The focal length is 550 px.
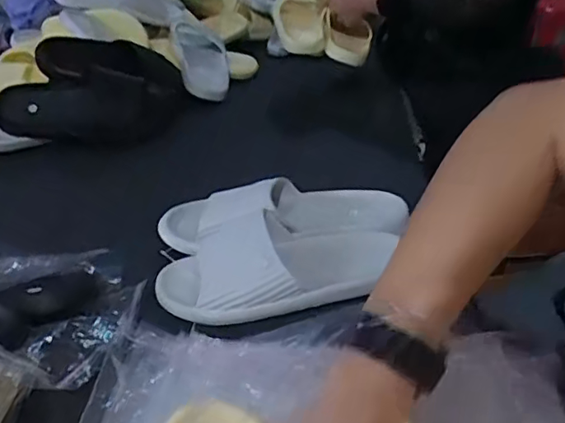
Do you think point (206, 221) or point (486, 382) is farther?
point (206, 221)

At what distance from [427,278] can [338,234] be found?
31.0 centimetres

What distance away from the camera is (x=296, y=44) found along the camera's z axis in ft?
3.334

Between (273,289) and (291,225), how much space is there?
0.114 metres

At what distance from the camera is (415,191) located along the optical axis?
124.7 cm

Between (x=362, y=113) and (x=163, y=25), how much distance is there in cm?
54.9

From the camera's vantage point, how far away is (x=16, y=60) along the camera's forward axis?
3.649ft

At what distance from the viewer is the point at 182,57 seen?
119.7 centimetres

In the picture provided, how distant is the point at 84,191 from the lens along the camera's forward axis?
0.950 m

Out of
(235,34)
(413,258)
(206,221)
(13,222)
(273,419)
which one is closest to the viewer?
(413,258)

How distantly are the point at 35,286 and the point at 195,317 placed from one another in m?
0.168

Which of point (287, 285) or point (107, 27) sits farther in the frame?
point (107, 27)

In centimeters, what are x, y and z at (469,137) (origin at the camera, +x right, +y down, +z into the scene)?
(12.3, -4.9, 36.2)

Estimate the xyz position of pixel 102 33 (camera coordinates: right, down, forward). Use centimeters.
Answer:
(-37.6, -37.3, 114.4)

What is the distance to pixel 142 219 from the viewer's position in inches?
41.95

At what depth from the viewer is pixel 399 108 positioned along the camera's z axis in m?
1.183

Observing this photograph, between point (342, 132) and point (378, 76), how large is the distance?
0.147 meters

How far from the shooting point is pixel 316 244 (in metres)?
0.604

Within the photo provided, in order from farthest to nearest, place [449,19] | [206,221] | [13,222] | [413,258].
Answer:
[13,222] > [449,19] > [206,221] > [413,258]

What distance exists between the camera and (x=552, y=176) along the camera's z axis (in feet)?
1.091

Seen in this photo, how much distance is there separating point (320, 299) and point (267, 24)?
3.618 feet

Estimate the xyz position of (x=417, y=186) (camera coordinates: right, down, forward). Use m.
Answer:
(0.300, -0.056, 1.222)

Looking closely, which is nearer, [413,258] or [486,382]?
[413,258]
